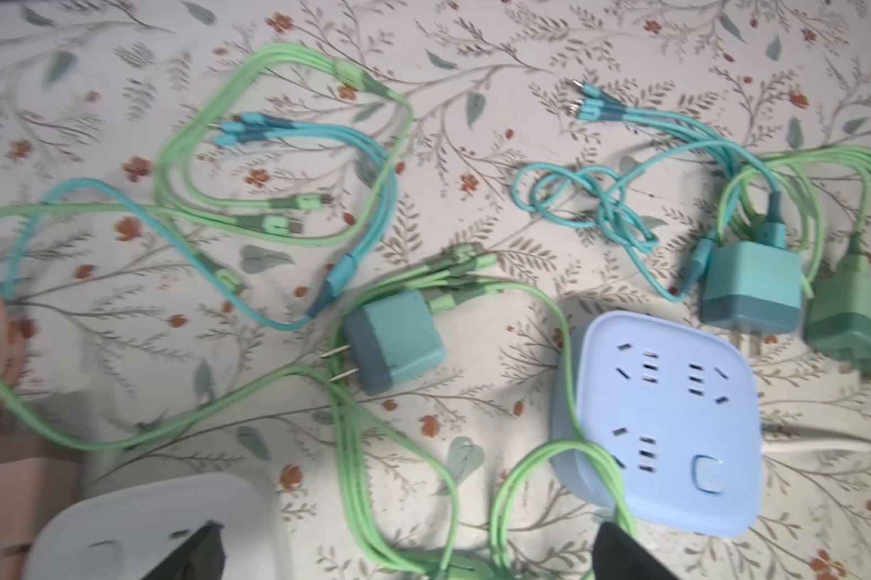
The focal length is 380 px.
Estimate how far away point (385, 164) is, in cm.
23.1
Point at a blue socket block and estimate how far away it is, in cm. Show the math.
Location: (393, 336)
Edges: (352, 356), (434, 324)
Span in pixels = √((434 - 352)² + (356 - 324)²) = 88 px
Real span ≈ 4.6 cm
Depth = focal length · real span / span in pixels = 380 · 4.6 / 88 = 19.9 cm
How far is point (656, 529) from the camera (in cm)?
20.4
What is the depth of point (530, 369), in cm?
22.3
